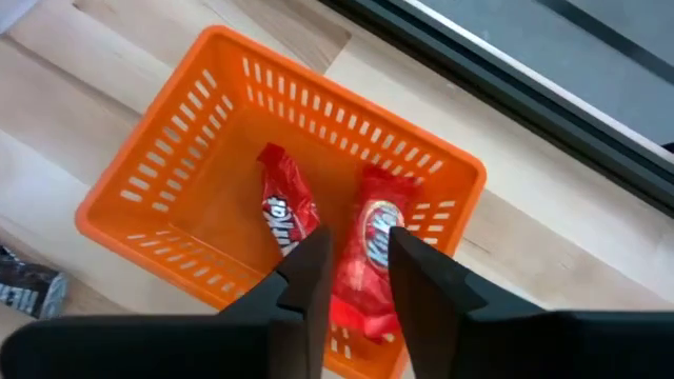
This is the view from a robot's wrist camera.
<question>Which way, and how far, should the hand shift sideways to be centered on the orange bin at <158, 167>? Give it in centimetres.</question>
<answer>left: 10.0</answer>
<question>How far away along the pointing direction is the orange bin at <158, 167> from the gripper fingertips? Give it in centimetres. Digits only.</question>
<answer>6.8</answer>
